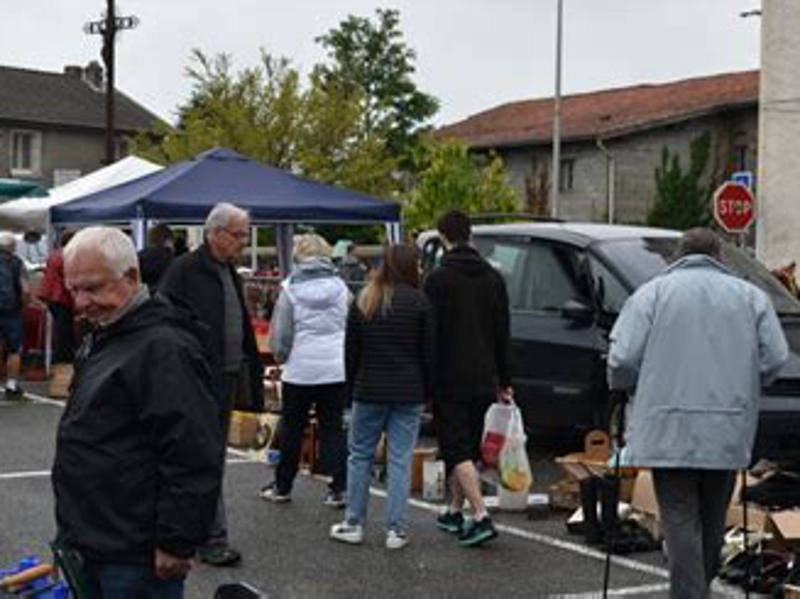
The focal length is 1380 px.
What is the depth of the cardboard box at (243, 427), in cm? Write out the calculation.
Edge pixels: (243, 411), (243, 448)
Physical size ≈ 29.5 cm
Apparent size = 448 - 411 = 37 px
Depth = focal length * physical size / apparent size = 1380 * 29.5 / 37 = 1100.3 cm
